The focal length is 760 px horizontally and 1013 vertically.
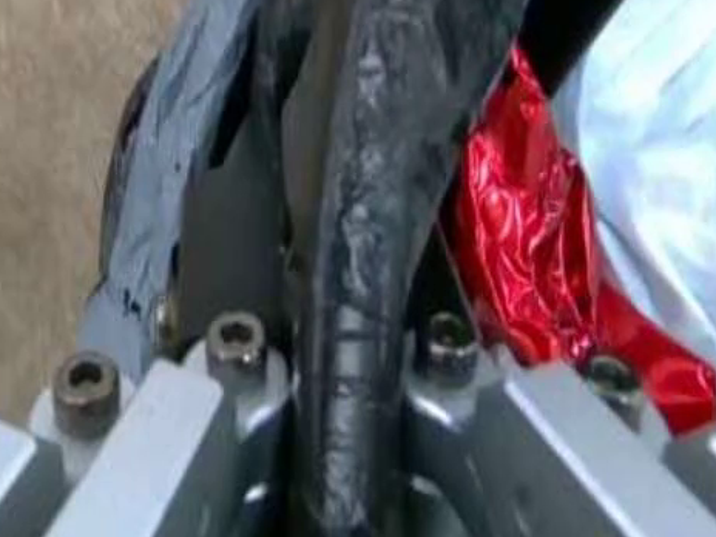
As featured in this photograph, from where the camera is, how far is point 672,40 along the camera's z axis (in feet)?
0.651

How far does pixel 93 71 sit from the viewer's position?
0.393m

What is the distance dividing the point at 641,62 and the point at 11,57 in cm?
31.1

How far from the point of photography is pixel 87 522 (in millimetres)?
69

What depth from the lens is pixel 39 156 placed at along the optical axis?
367 mm

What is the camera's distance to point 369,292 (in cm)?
9.1

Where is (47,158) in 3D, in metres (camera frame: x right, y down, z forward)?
(-0.161, -0.042, 0.369)

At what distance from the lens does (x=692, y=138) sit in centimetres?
20.1

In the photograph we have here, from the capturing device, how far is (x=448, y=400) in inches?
3.85

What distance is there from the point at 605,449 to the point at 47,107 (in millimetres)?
357

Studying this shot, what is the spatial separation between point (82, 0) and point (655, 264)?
0.324 meters

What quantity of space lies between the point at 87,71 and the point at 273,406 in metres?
0.341

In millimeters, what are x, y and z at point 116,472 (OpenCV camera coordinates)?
(-24, 15, 74)

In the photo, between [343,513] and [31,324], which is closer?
[343,513]

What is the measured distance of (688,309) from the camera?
199mm

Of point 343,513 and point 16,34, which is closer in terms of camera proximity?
point 343,513

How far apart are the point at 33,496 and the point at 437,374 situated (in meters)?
0.050

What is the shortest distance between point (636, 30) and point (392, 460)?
0.135 meters

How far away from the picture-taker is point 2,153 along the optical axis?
0.359 metres

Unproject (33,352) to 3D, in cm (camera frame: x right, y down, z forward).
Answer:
(-15.4, 3.1, 34.3)
